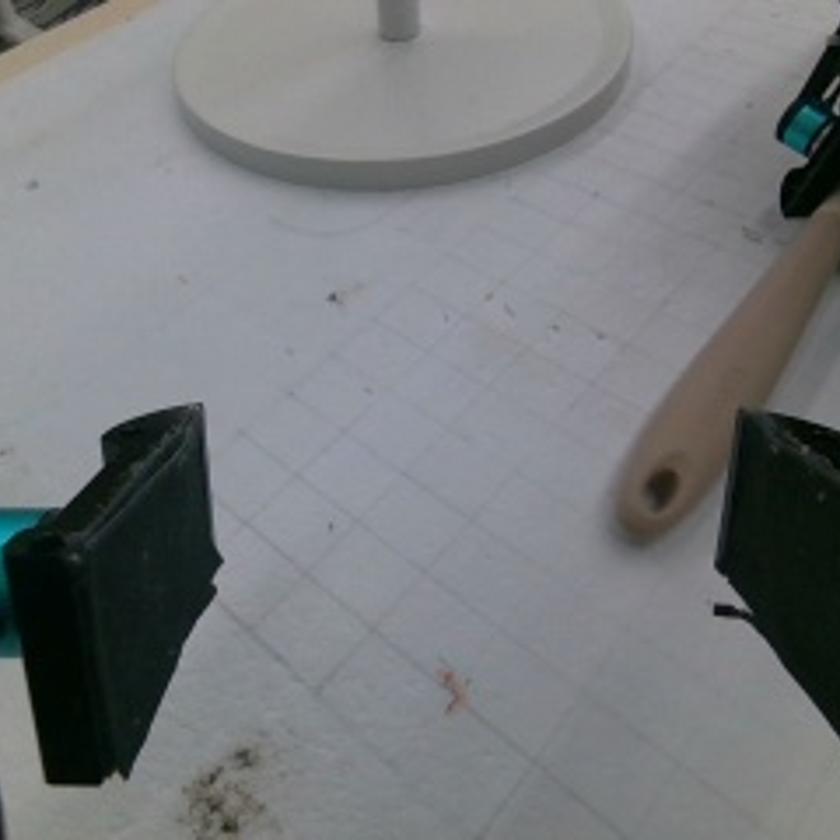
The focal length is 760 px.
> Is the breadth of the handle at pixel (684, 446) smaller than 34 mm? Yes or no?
yes
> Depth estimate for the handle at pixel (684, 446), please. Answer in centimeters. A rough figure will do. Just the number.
20
